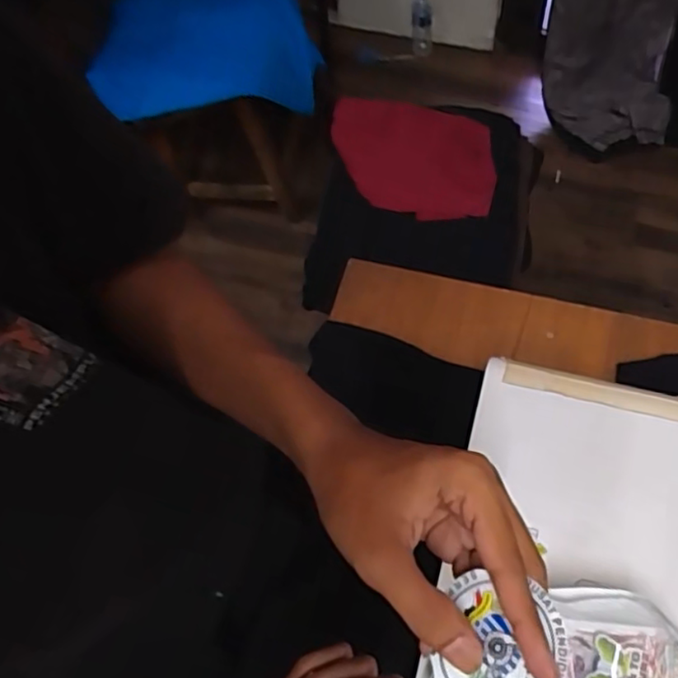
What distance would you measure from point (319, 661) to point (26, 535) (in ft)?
0.704

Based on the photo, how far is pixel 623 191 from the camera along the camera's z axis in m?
1.739

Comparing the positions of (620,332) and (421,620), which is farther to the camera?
(620,332)

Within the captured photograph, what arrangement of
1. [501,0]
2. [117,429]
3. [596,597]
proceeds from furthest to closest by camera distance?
[501,0]
[117,429]
[596,597]

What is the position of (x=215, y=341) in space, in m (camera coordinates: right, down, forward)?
(-0.074, 0.000, 0.405)

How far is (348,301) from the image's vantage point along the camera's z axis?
81.9 centimetres

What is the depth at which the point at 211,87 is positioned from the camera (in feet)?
4.909

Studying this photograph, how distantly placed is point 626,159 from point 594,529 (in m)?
1.590

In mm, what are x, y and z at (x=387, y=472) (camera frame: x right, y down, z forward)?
(26, 65, 313)

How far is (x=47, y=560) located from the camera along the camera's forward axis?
43.6 cm

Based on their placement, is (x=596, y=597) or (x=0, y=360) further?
(x=596, y=597)

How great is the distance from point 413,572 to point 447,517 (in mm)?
46

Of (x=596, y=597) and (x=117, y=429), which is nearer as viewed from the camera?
(x=596, y=597)

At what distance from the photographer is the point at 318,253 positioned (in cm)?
143.6

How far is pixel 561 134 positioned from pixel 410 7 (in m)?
0.636

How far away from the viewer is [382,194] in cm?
112.2

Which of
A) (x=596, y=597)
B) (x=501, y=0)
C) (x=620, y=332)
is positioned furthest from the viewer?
(x=501, y=0)

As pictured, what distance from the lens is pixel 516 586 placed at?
0.274 m

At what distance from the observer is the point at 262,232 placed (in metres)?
1.896

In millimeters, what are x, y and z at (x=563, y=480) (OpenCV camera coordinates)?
(199, 124, 534)

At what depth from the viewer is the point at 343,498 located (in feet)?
1.039

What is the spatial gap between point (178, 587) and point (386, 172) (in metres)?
0.832

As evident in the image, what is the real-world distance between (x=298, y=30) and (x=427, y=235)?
57.8cm
